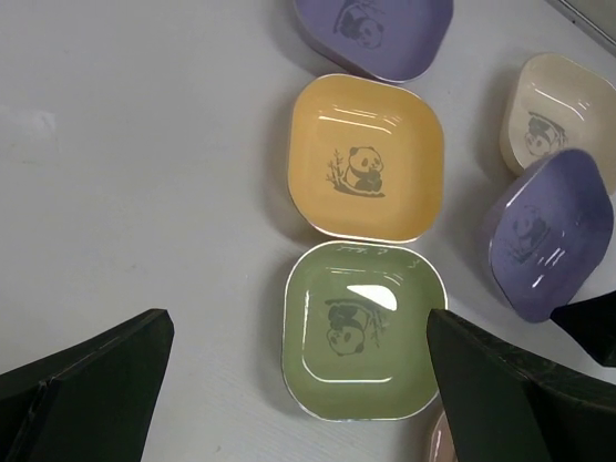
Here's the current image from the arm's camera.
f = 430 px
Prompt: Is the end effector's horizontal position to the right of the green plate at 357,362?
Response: No.

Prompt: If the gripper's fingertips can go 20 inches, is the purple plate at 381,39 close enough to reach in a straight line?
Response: Yes.

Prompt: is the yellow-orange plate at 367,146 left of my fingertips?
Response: No.

